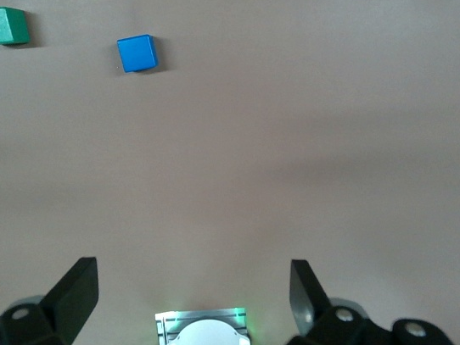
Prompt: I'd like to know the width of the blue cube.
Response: 5.5 centimetres.

